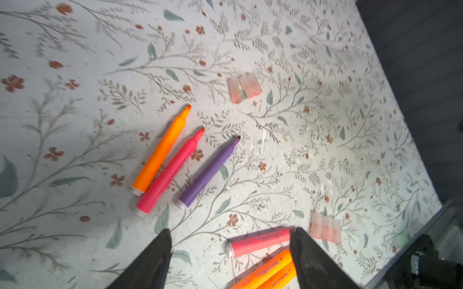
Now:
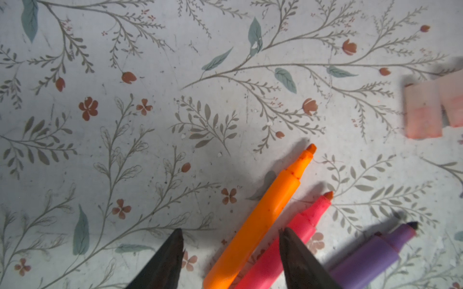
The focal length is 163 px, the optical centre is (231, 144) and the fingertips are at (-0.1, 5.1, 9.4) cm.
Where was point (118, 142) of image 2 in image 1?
[48, 107]
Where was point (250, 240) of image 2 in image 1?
[161, 157]
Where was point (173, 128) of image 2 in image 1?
[99, 98]
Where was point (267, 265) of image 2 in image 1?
[171, 167]
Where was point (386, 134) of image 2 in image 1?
[224, 101]
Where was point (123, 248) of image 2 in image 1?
[57, 182]
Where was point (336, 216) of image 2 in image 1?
[207, 140]
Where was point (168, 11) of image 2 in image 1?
[89, 29]
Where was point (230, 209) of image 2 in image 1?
[146, 143]
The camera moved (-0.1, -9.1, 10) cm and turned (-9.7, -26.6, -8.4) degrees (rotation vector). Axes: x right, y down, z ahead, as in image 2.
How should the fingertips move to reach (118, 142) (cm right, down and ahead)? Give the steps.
Match in image 1: (48, 107)
Lens distortion: small
Without the rotation = (48, 107) rotated by (9.7, 26.6, 8.4) degrees = (168, 76)
Shift in y = 76 - 142 = -66 px
Pixels from centre = 76 - 144 = -68 px
Depth = (focal length * move down - pixels from centre * move ahead) / shift = (163 * (-9.1) - (-68) * 10) / (-66) = (-1483.3 - (-680)) / (-66) = -803.3 / (-66) = 12.2 cm
Right of the camera = (x - centre x) * depth / focal length = (118 - 231) * 12.2 / 163 = -8.5 cm
Down from the camera = (y - centre y) * depth / focal length = (142 - 144) * 12.2 / 163 = -0.1 cm
From the fingertips = (right, down, depth) - fingertips = (-8.5, -0.1, 12.2) - (-0.1, 5.1, 9.4) = (-8.4, -5.2, 2.8) cm
Between the fingers? no
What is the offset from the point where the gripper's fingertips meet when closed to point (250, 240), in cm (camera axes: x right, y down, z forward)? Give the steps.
Match in image 1: (161, 157)
Lens distortion: small
Without the rotation = (161, 157) rotated by (9.7, 26.6, 8.4) degrees = (241, 125)
Shift in y = 125 - 240 = -115 px
Pixels from centre = 125 - 144 = -19 px
Depth = (focal length * move down - pixels from centre * move ahead) / shift = (163 * (-9.1) - (-19) * 10) / (-115) = (-1483.3 - (-190)) / (-115) = -1293.3 / (-115) = 11.2 cm
Right of the camera ~ 1.3 cm
Down from the camera ~ 6.2 cm
From the fingertips = (right, down, depth) - fingertips = (1.3, 6.2, 11.2) - (-0.1, 5.1, 9.4) = (1.4, 1.1, 1.8) cm
Between the fingers? maybe
